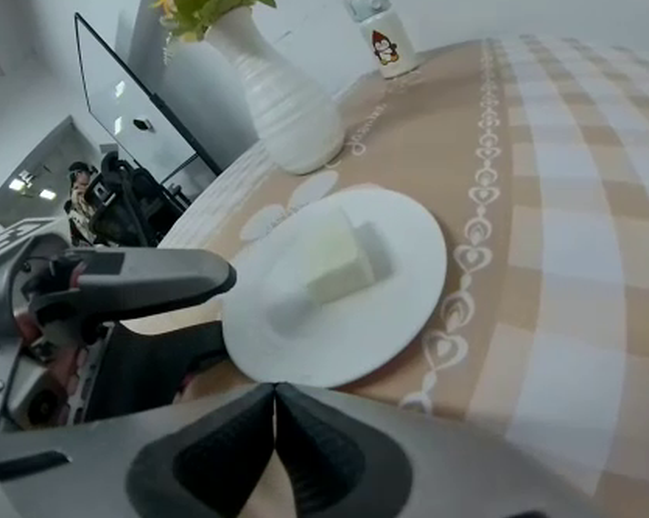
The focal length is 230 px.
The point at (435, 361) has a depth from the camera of 0.093 m.
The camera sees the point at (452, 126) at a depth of 0.206 m.
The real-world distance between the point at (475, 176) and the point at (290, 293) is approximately 0.152 m.
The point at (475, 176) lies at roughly 0.151 m from the camera.
